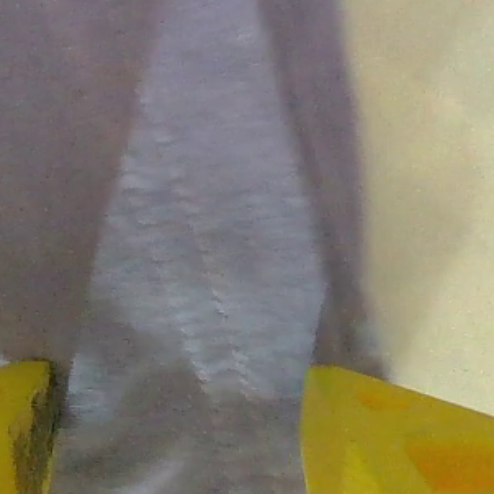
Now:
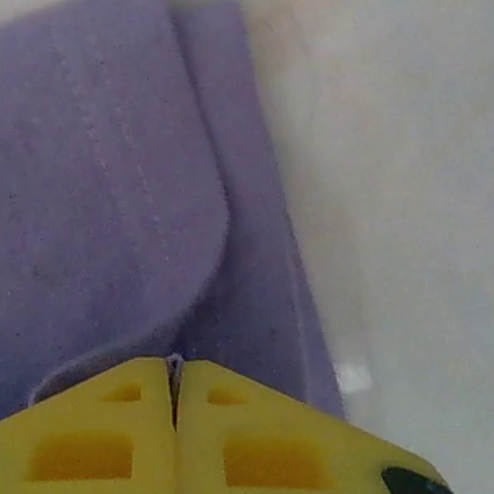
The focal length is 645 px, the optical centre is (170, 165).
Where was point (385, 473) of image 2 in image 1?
on the gripper
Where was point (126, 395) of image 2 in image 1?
on the gripper
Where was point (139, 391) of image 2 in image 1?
on the gripper
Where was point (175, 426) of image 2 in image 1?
on the gripper
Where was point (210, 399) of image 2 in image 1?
on the gripper
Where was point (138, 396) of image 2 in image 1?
on the gripper
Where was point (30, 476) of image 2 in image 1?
on the gripper
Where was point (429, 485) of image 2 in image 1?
on the gripper
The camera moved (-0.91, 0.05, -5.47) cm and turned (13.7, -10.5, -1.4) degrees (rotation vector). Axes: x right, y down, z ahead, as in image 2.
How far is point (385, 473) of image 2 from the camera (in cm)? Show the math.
Match in image 1: it moves with the camera, so can't triangulate
Estimated depth ≈ 6.3 cm
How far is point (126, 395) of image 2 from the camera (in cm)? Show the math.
Match in image 1: it moves with the camera, so can't triangulate
Estimated depth ≈ 8.1 cm
